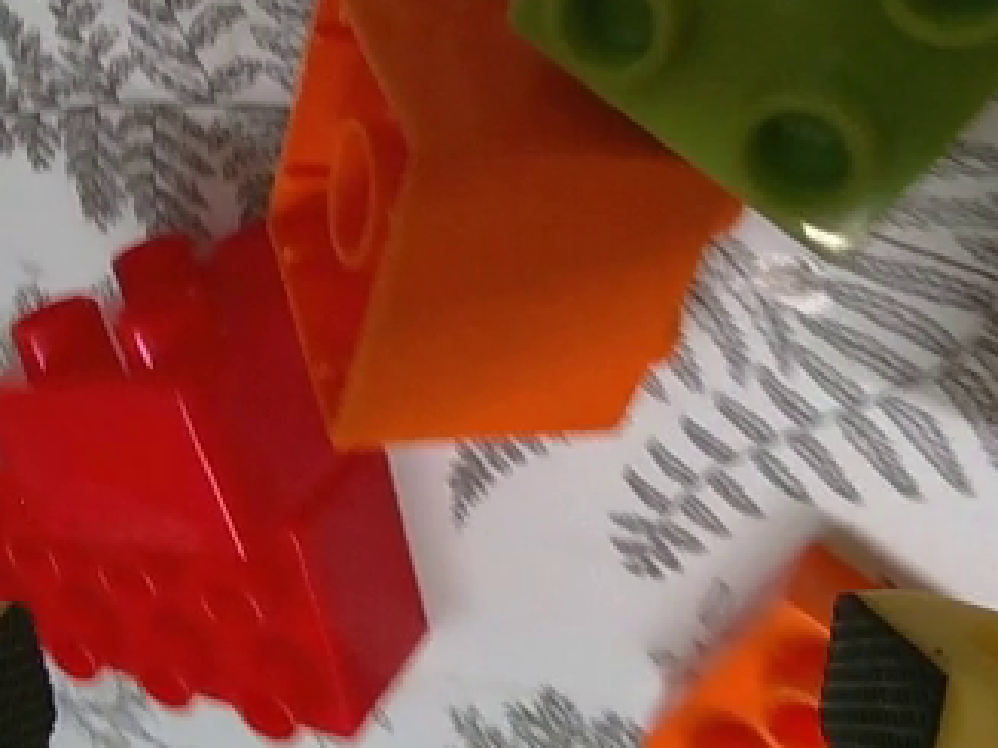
Input: A scanner reads this picture one horizontal line at a time, beginning with the top line. Which of the orange brick at 492,215 or the red brick at 187,505 does it reach first?
Output: The orange brick.
Input: From the camera's angle, does the orange brick at 492,215 head right if it's pushed at the red brick at 187,505?
Output: No.
Input: Moving from the red brick at 187,505 to the orange brick at 492,215, does the horizontal pixel coordinate increase?
Output: Yes.
